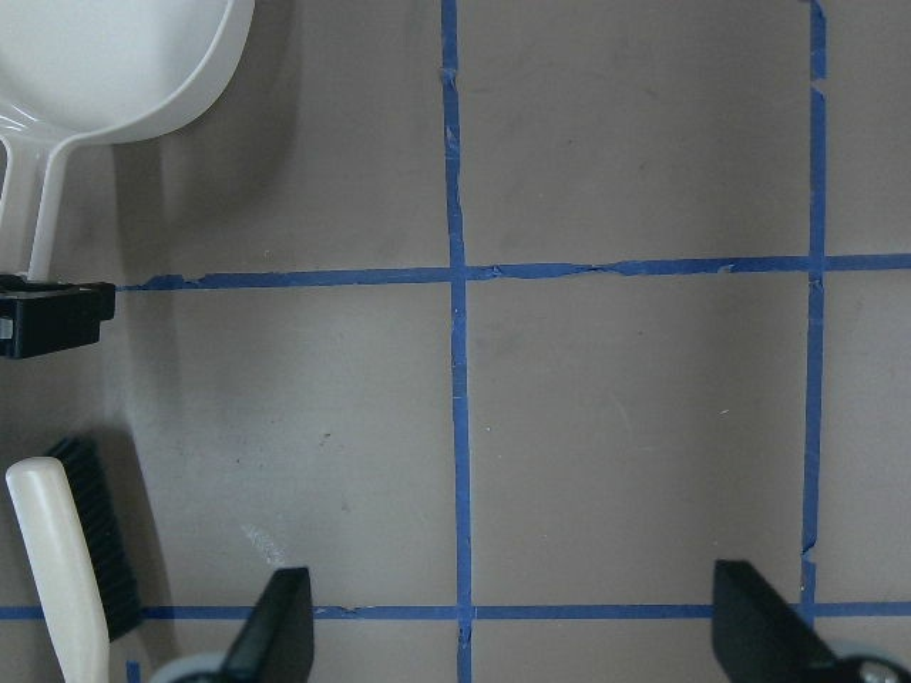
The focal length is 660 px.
1. Distance, please: fingertips to the handle at (36, 480). (Unit: metres)
The distance separating the handle at (36, 480) from the fingertips is 0.380 m.
